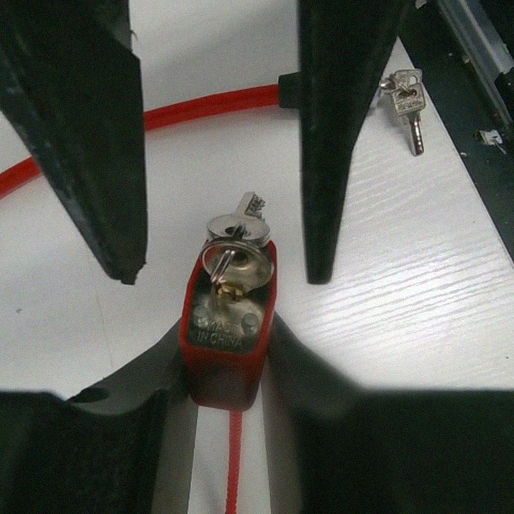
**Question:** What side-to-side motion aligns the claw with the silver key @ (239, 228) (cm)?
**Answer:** 0.3 cm right

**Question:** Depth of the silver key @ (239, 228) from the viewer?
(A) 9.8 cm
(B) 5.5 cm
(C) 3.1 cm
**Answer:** A

